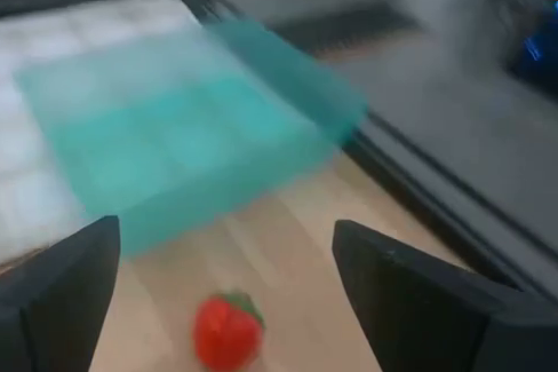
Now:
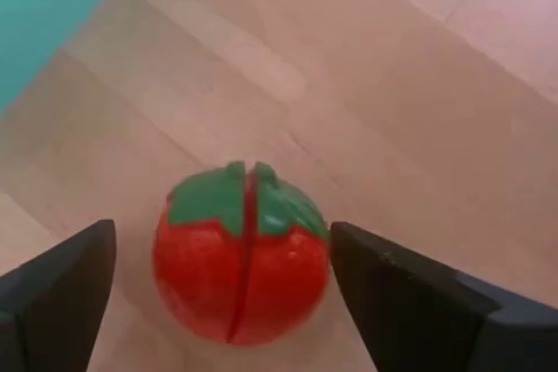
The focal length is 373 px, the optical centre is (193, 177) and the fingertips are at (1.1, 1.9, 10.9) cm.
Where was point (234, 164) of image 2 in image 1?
[240, 290]
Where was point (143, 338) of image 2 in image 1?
[172, 363]
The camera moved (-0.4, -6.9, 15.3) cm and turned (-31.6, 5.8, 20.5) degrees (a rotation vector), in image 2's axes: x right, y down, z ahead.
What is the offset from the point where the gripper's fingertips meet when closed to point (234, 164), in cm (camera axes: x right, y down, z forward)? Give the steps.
Same point in image 1: (240, 290)
Lens distortion: small
Corrected for the turn = (240, 290) rotated by (31.6, -5.8, -20.5) degrees = (201, 66)
Parallax in y = 66 - 164 = -98 px
Pixels from centre = 66 - 177 = -111 px
Depth = (focal length * move down - pixels from centre * move ahead) / parallax = (373 * (-6.9) - (-111) * 15.3) / (-98) = (-2573.7 - (-1698.3)) / (-98) = -875.4 / (-98) = 8.9 cm
Right of the camera = (x - centre x) * depth / focal length = (234 - 193) * 8.9 / 373 = 1.0 cm
Down from the camera = (y - centre y) * depth / focal length = (164 - 177) * 8.9 / 373 = -0.3 cm
Offset = (right, down, depth) - fingertips = (1.0, -0.3, 8.9) - (1.1, 1.9, 10.9) = (-0.1, -2.2, -2.0) cm
Between the fingers? no
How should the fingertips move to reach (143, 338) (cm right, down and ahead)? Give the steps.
Same point in image 1: (172, 363)
Lens distortion: small
Corrected for the turn = (172, 363) rotated by (31.6, -5.8, -20.5) degrees = (163, 150)
Parallax in y = 150 - 338 = -188 px
Pixels from centre = 150 - 177 = -27 px
Depth = (focal length * move down - pixels from centre * move ahead) / parallax = (373 * (-6.9) - (-27) * 15.3) / (-188) = (-2573.7 - (-413.1)) / (-188) = -2160.6 / (-188) = 11.5 cm
Right of the camera = (x - centre x) * depth / focal length = (143 - 193) * 11.5 / 373 = -1.5 cm
Down from the camera = (y - centre y) * depth / focal length = (338 - 177) * 11.5 / 373 = 5.0 cm
Offset = (right, down, depth) - fingertips = (-1.5, 5.0, 11.5) - (1.1, 1.9, 10.9) = (-2.6, 3.1, 0.6) cm
Between the fingers? no
